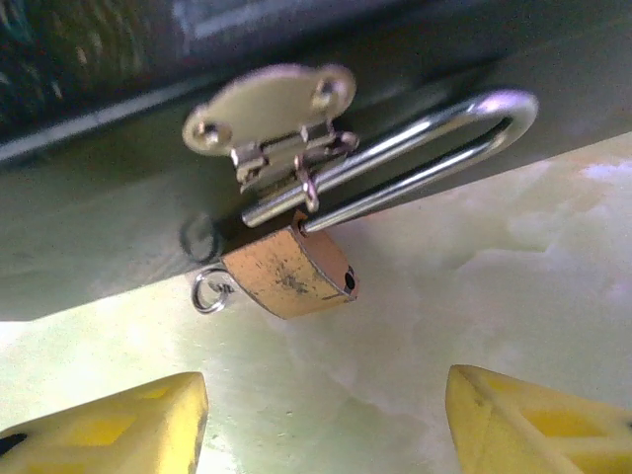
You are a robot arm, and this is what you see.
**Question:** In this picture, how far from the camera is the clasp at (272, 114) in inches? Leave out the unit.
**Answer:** 2.0

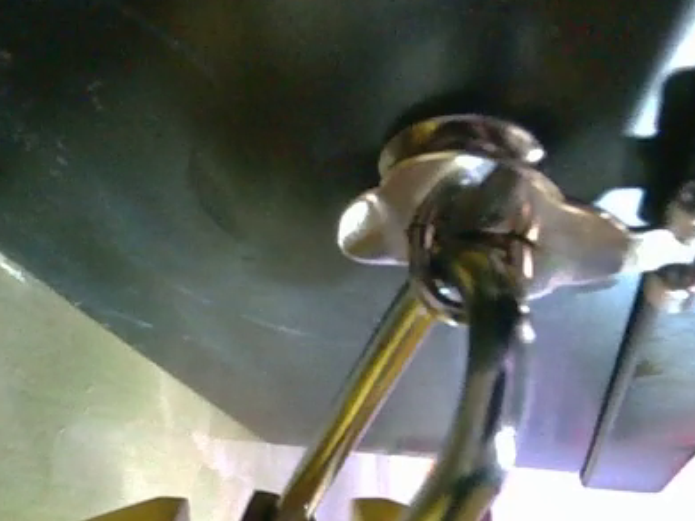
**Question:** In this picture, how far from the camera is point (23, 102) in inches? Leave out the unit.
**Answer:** 2.3

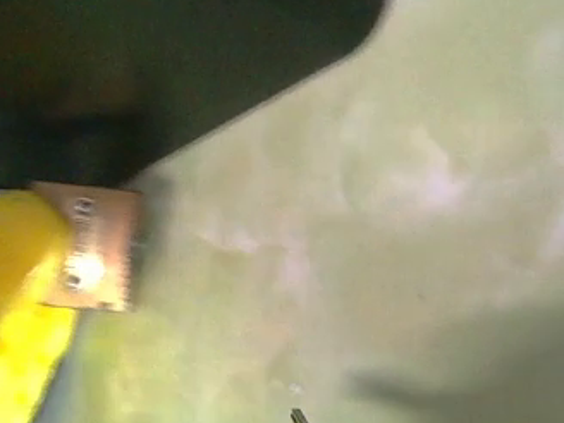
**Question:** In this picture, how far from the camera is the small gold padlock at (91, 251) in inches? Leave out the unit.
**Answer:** 6.4

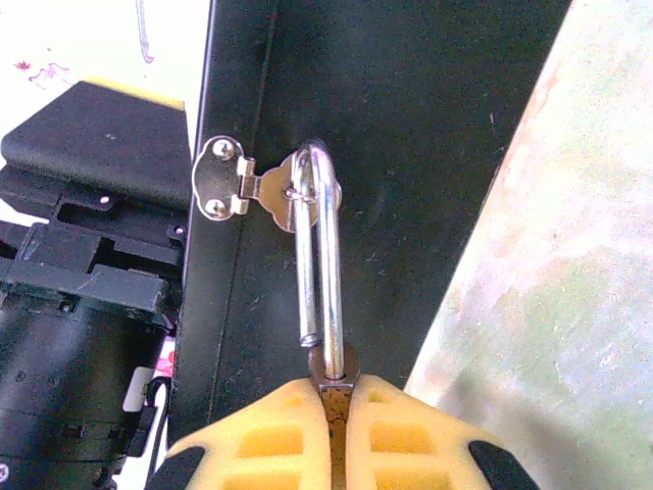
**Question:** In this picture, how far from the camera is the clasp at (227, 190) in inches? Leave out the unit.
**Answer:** 4.1

